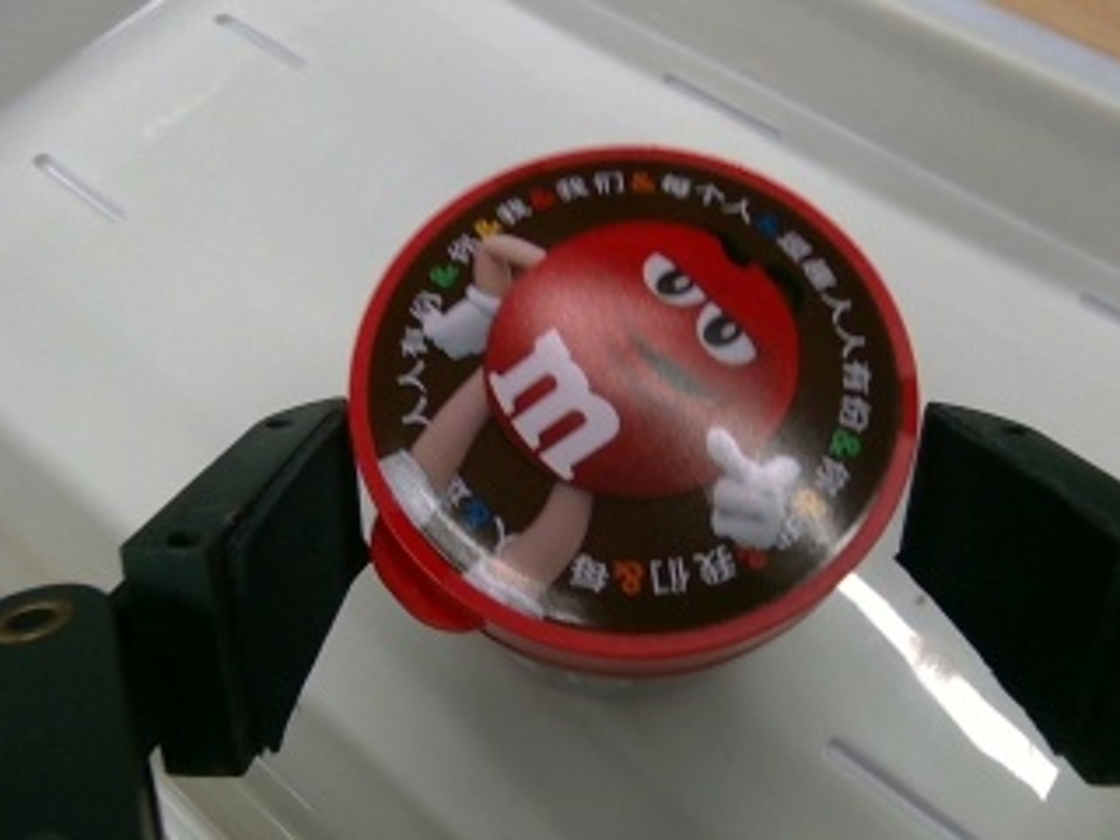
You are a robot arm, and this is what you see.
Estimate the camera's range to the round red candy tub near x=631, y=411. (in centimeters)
8.2 cm
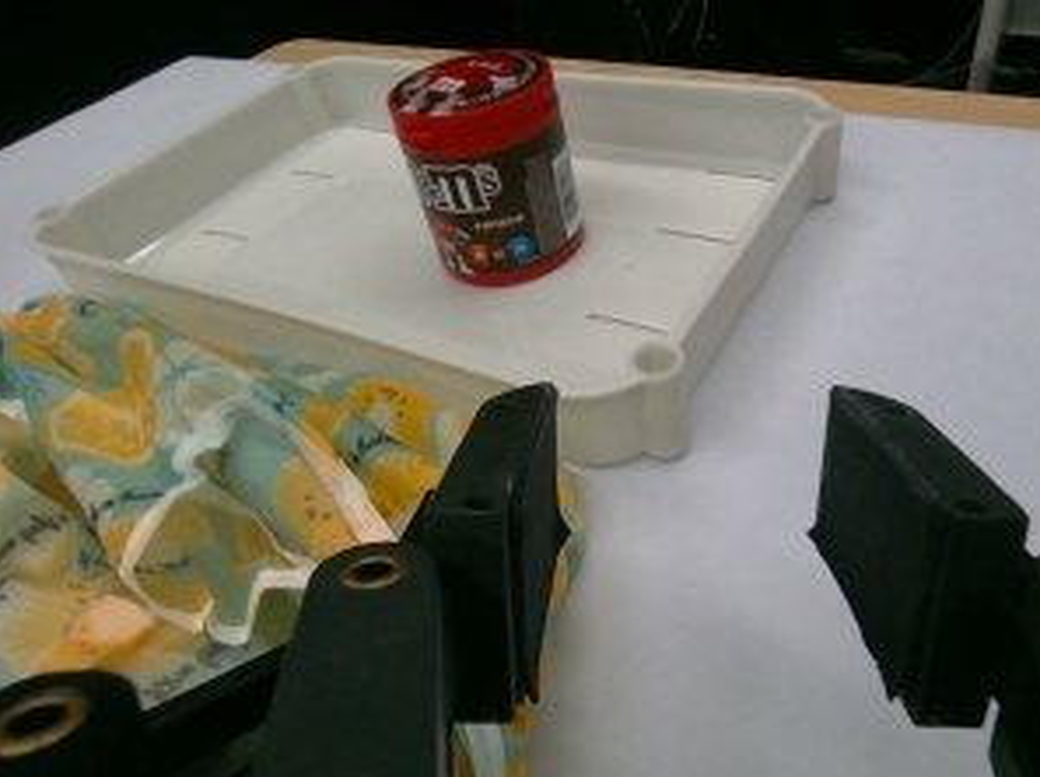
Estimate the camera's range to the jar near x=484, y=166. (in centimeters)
28.0 cm
